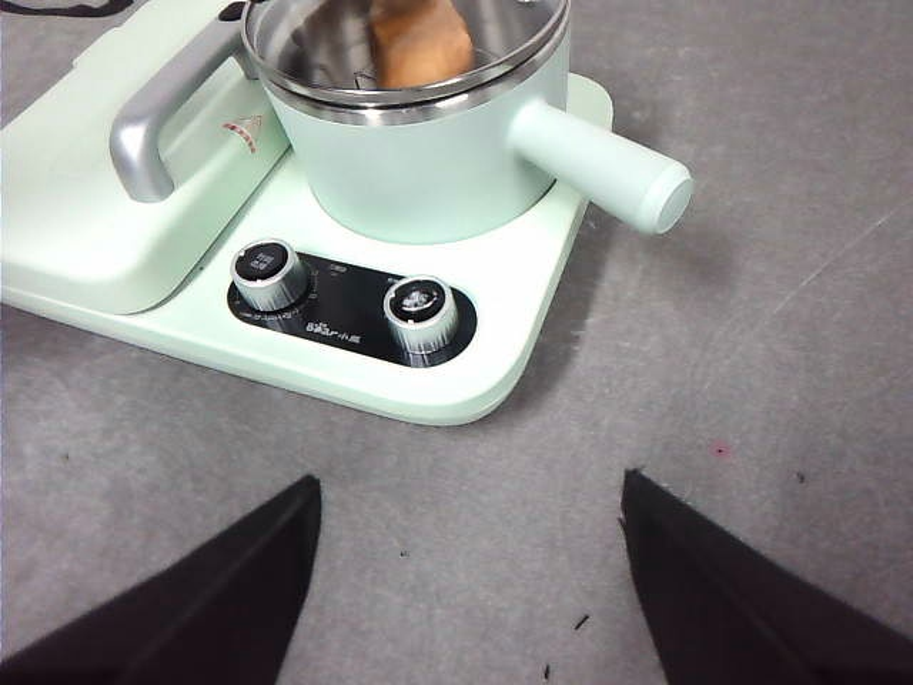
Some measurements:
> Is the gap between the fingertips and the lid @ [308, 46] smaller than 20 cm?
nope
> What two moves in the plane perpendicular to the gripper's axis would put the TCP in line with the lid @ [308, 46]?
8.8 cm to the left and 9.4 cm up
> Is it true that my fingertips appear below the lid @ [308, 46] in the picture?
yep
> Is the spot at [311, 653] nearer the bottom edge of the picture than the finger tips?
yep
